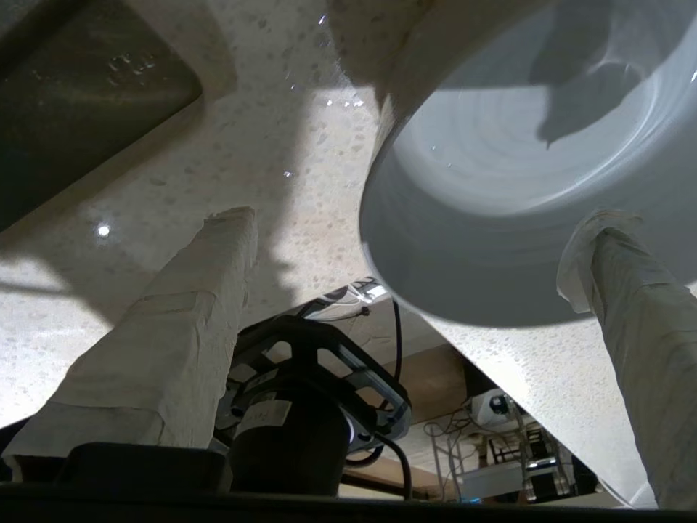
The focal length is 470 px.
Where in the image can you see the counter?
(130, 219)

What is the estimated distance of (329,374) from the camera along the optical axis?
368 mm

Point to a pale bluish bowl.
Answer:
(564, 145)

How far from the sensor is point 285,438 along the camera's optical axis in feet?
1.082

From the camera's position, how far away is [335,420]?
0.355m

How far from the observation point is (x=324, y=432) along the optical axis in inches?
13.52

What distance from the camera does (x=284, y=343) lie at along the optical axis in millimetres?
381

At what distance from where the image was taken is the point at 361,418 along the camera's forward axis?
1.218 ft

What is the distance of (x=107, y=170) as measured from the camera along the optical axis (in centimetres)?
17.1

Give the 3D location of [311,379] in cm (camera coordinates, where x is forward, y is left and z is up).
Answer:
(35.9, 2.8, -9.0)

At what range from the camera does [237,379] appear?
15.77 inches

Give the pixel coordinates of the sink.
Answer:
(21, 110)

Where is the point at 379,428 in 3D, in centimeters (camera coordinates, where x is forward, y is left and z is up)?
(38.6, -2.6, -13.8)
